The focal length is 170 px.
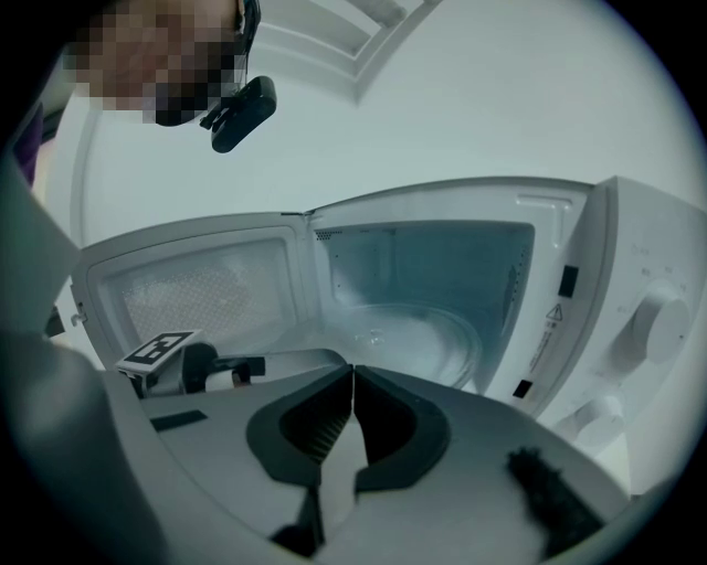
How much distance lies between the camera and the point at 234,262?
0.21 m

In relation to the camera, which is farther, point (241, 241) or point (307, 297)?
point (307, 297)

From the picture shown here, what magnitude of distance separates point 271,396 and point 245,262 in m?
0.21

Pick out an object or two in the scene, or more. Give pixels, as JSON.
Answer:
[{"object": "microwave", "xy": [552, 222]}]

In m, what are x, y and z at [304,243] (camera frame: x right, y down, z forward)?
(-0.082, -0.062, 0.263)

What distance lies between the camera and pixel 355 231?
336 mm

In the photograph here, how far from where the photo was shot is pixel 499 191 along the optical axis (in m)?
0.09

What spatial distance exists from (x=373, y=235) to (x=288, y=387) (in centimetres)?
36.2

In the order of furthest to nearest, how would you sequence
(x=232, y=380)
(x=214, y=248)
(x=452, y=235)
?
(x=452, y=235), (x=214, y=248), (x=232, y=380)

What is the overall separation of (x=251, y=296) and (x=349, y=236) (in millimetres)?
214

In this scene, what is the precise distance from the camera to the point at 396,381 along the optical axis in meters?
0.08

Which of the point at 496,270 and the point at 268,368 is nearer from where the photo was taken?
the point at 268,368

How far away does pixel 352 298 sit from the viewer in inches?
15.70

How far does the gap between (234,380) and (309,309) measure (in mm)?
209

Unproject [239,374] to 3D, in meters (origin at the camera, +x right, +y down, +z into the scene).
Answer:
(-0.087, 0.071, 0.101)

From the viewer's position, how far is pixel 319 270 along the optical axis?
0.29 m

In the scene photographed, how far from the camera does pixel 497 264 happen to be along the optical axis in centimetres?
27.3

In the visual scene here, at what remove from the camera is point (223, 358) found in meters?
0.11
